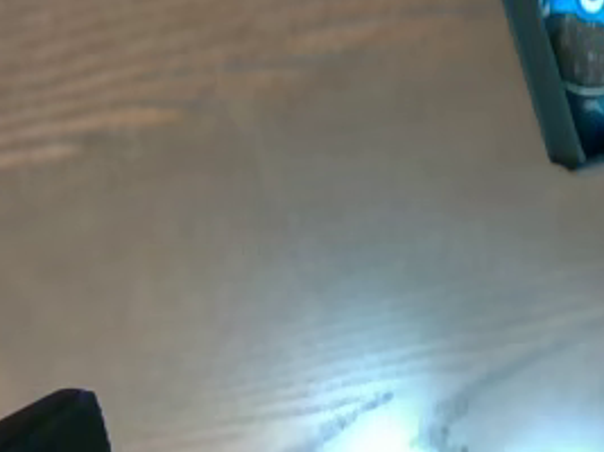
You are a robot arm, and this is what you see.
(1) Depth of the surface at column 234, row 12 from the viewer? Measure in inches. Roughly is fine.
Solution: 16
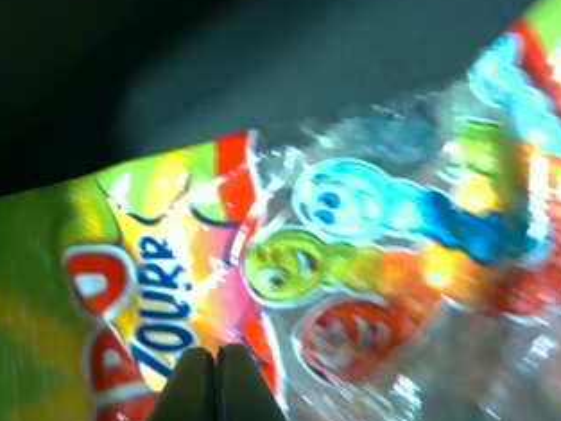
(2) Depth of the surface at column 423, row 289 from the viewer? Measure in inches. Roughly is fine.
Solution: 5
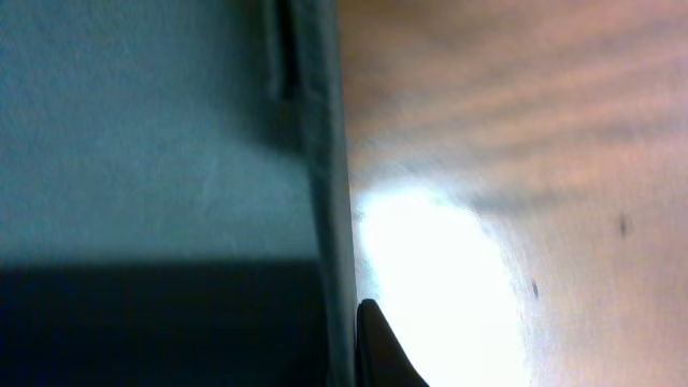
(3) Depth of the surface at column 546, row 329 from the viewer? Measure in inches. Roughly is fine.
Solution: 6
